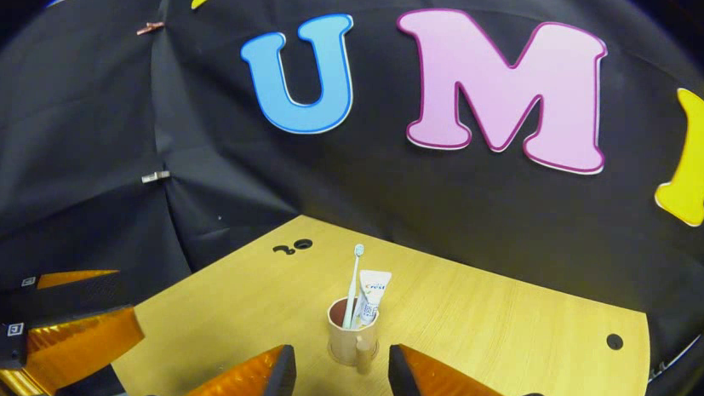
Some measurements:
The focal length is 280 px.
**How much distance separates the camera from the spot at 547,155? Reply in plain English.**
The depth at the spot at 547,155 is 38.0 centimeters.

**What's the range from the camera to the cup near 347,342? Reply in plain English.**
In camera coordinates, the cup near 347,342 has a depth of 35.3 centimeters.

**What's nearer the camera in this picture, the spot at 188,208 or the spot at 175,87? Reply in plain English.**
Between the spot at 188,208 and the spot at 175,87, the one more in the foreground is the spot at 175,87.

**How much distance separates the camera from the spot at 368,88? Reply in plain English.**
From the lens, the spot at 368,88 is about 50.3 centimeters away.

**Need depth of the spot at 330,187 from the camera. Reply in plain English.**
The spot at 330,187 appears at a camera distance of 73.6 centimeters.

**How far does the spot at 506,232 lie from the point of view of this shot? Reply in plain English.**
The spot at 506,232 lies at roughly 50.6 centimeters from the camera.

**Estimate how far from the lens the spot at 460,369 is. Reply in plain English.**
From the viewpoint of this photo, the spot at 460,369 is 33.7 centimeters away.

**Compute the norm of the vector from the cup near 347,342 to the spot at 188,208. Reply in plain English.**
distance from the cup near 347,342 to the spot at 188,208 is roughly 88.7 centimeters

